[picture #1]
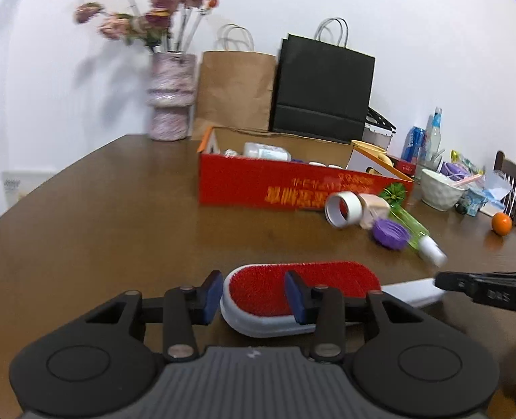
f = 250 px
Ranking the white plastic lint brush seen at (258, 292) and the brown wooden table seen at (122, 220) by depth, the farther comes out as the brown wooden table.
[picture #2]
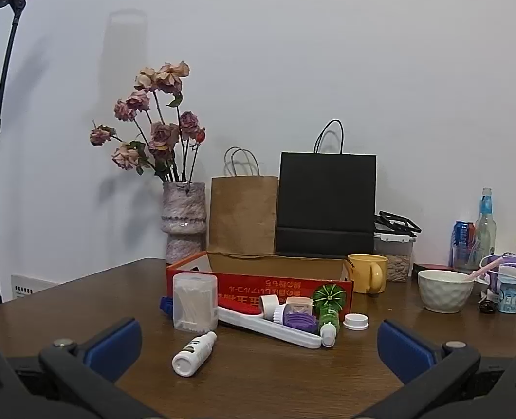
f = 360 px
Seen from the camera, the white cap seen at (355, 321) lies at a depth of 54.2 cm.
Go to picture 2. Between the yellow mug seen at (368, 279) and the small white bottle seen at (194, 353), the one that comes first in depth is the small white bottle.
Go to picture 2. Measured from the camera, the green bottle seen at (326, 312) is 53.9 cm away.
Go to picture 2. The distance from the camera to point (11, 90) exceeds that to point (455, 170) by 39.8 cm.
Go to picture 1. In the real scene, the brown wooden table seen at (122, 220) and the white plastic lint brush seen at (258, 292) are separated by 20.1 cm, point to point.
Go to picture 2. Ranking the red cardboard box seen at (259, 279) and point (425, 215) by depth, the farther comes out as point (425, 215).
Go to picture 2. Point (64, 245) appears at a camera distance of 125.7 cm.
